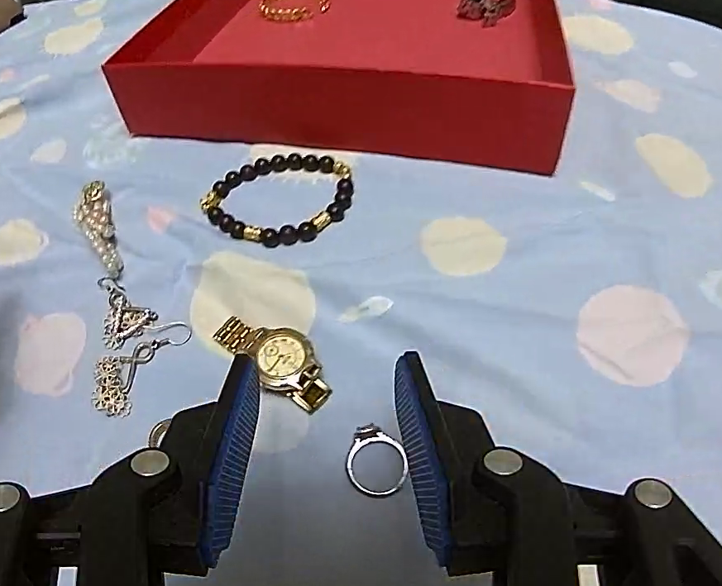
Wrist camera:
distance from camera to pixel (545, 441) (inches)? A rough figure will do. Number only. 6
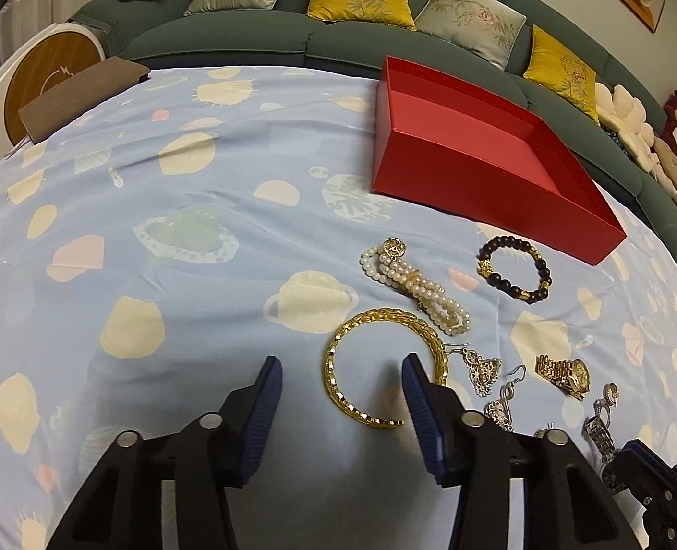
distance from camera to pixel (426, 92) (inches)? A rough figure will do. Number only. 13
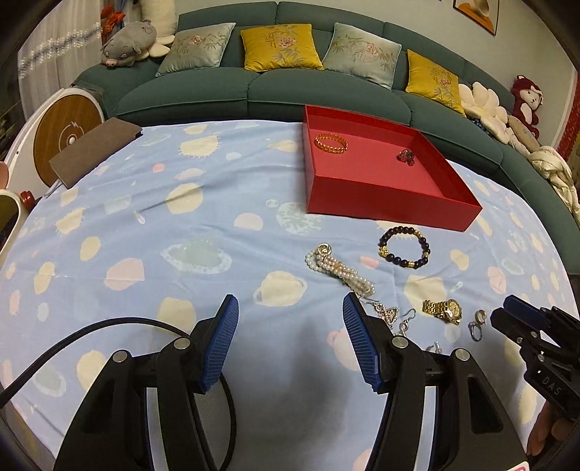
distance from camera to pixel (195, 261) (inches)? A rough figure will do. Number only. 7
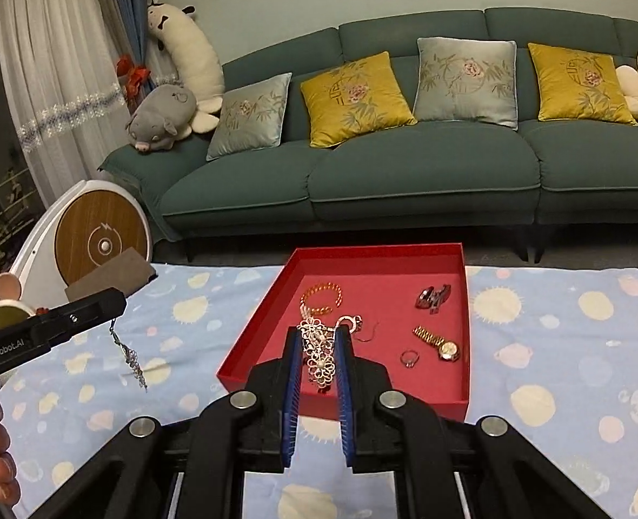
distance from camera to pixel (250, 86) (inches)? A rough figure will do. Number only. 57
